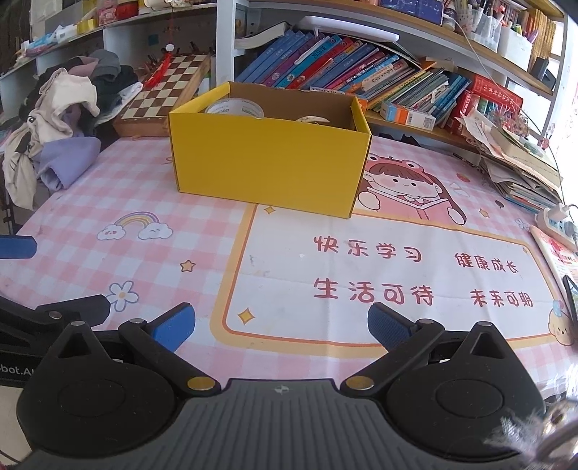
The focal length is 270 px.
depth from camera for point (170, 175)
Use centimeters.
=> 39.4
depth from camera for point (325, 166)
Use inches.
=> 11.7
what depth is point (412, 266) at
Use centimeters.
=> 28.8
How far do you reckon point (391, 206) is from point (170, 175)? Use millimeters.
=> 343
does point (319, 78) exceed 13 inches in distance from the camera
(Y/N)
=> Y
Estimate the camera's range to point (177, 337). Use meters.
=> 0.104
